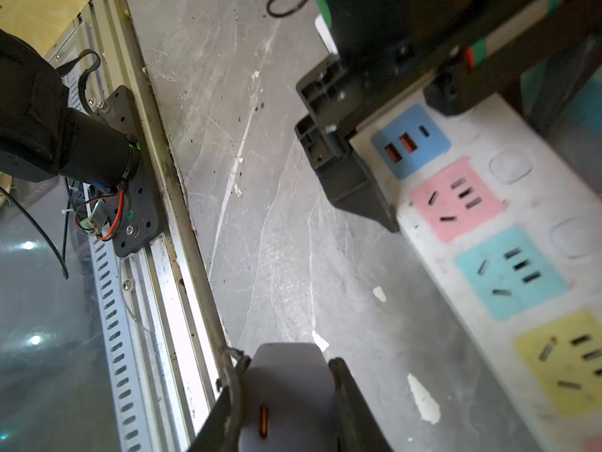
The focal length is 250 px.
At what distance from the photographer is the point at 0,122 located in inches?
6.34

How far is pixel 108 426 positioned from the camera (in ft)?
0.789

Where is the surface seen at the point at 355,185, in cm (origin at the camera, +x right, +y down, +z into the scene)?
(2.4, -1.6, 11.3)

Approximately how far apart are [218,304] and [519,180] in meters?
0.223

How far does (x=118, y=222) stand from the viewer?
0.260 m

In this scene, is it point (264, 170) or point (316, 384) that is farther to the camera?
point (264, 170)

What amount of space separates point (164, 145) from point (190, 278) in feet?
0.501

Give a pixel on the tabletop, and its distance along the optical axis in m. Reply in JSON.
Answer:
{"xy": [269, 234], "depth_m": 0.217}

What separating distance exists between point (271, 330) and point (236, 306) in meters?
0.038

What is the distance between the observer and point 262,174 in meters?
0.229

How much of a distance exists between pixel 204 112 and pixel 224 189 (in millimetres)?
89

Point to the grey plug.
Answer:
(288,390)

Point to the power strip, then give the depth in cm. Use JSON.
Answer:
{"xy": [510, 251], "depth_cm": 13.5}

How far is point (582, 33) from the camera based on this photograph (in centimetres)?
9.0

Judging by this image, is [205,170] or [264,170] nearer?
[264,170]

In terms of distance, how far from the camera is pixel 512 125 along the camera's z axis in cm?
14.4

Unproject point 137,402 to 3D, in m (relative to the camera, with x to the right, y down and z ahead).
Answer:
(-0.157, 0.157, 0.232)

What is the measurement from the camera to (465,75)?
3.65 inches

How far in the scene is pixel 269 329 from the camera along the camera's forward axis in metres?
0.203

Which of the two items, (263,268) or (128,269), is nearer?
(263,268)
